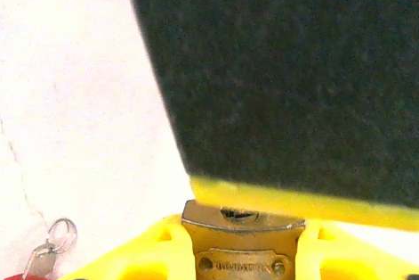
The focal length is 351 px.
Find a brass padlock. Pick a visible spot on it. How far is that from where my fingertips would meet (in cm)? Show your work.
Where the fingertips would meet: pixel (247, 240), depth ≈ 9.4 cm
Brass padlock: pixel (239, 267), depth ≈ 8.2 cm
Ahead = object depth - fingertip depth = 8.2 - 9.4 = -1.2 cm
Right of the fingertips ≈ -0.2 cm
Down from the fingertips ≈ 0.2 cm
Total distance = √(ahead² + right² + down²) = √((-1.2)² + (-0.2)² + 0.2²) = 1.2 cm
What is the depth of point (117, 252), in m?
0.074
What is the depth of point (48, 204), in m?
0.252
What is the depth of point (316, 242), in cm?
7.7
